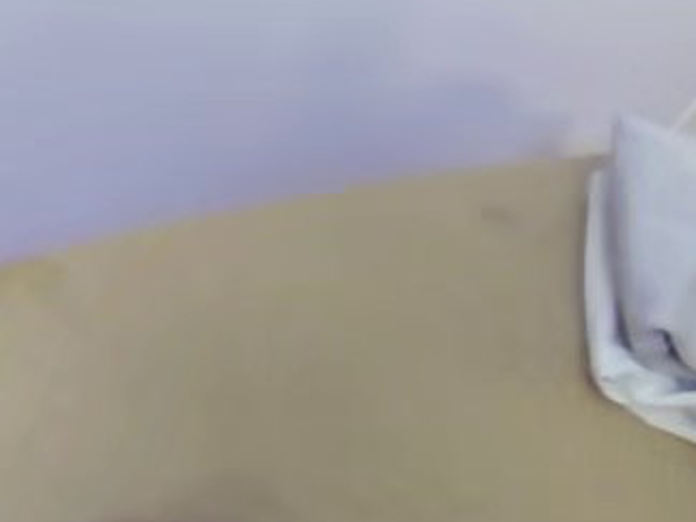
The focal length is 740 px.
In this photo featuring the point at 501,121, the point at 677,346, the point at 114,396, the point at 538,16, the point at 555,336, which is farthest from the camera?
the point at 501,121

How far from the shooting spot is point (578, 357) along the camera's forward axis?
0.45m

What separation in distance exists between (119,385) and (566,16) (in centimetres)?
53.0

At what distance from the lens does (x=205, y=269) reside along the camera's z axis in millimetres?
389

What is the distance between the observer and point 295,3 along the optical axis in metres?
0.48

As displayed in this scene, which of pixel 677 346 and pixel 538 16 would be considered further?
pixel 538 16

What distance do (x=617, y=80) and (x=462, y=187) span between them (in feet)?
1.31

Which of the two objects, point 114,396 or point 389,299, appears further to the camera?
point 389,299

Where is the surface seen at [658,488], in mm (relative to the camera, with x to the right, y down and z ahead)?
(189, 133, 405)

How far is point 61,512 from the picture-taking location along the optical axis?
0.28 meters

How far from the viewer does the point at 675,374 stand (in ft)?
1.38

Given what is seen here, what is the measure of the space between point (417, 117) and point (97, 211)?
11.64 inches

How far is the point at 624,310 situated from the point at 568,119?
44.8cm

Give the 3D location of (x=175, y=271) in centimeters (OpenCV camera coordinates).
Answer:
(-9.0, 0.4, 38.2)

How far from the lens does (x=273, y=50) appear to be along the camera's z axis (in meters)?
0.51

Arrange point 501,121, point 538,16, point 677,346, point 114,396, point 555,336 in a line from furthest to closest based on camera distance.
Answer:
point 501,121 > point 538,16 > point 555,336 > point 677,346 > point 114,396

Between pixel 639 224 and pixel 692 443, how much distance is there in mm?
149

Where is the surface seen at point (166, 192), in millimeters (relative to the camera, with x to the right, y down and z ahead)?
(-140, -56, 565)

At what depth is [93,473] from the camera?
0.30 m

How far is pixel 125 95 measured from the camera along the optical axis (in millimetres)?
466

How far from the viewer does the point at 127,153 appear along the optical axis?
50.9cm

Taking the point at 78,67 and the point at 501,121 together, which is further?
the point at 501,121

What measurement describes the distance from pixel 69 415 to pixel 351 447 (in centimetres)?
13.5
